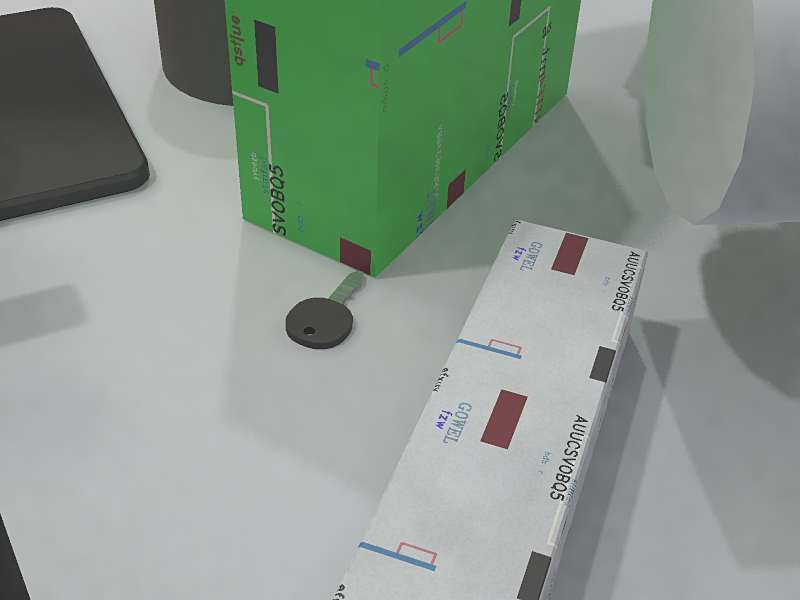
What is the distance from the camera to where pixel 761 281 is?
386 mm

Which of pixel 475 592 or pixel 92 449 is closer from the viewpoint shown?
pixel 475 592

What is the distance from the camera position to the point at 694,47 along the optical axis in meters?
0.30

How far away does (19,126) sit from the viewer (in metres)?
0.43

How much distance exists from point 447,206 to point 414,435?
0.496 feet

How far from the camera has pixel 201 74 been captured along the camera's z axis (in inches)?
18.00

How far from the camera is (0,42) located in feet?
1.58

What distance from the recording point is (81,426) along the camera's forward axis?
0.32 meters

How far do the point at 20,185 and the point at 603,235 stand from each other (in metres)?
0.22

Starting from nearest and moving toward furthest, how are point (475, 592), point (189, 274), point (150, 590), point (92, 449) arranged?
point (475, 592) < point (150, 590) < point (92, 449) < point (189, 274)

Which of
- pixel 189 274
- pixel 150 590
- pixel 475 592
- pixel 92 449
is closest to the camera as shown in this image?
pixel 475 592

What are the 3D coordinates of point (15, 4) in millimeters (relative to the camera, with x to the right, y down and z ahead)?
(-190, -146, 528)

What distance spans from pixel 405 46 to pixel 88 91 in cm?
18.0

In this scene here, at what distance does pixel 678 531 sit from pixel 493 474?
0.222 feet

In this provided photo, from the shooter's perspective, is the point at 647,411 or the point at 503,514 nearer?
the point at 503,514

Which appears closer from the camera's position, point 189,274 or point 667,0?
point 667,0

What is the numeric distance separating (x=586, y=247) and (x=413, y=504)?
0.384 feet

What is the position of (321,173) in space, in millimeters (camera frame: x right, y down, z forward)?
(-27, -43, 364)

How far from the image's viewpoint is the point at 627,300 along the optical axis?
321 millimetres

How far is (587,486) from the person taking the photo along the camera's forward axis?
0.31 metres

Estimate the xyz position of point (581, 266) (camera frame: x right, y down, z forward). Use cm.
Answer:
(5.6, -1.0, 33.2)

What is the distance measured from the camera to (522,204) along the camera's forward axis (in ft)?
1.37

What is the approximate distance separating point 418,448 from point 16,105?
0.864ft
